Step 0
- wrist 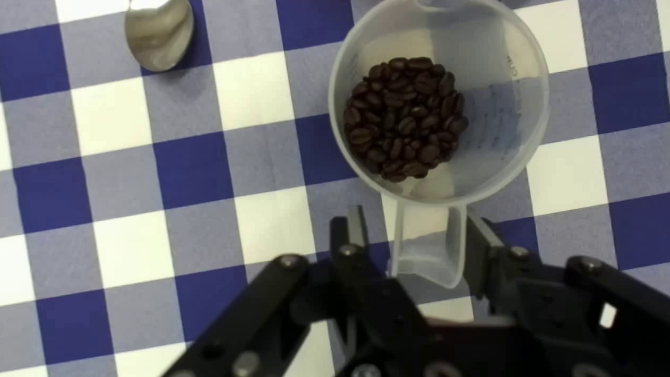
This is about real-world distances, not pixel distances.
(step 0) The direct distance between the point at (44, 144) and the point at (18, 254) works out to 7.1 cm.
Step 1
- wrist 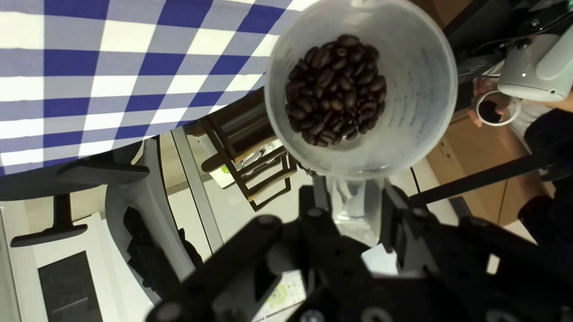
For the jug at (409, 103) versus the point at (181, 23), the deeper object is the point at (181, 23).
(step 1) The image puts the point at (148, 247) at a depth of 109.1 cm.
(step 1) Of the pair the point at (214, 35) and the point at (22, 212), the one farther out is the point at (22, 212).
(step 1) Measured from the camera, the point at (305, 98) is 18.6 cm away.
